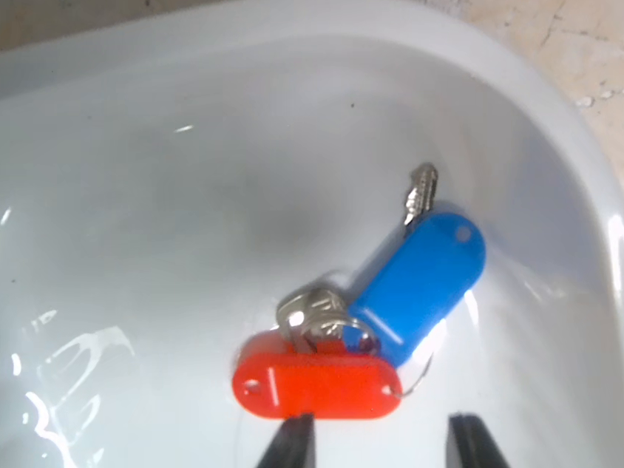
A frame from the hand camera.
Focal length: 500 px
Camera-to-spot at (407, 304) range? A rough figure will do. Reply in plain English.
Roughly 134 mm.

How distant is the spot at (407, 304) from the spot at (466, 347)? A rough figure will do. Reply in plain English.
That's roughly 29 mm.

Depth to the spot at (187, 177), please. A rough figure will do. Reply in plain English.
Close to 139 mm.

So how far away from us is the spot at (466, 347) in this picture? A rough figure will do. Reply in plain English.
149 mm.

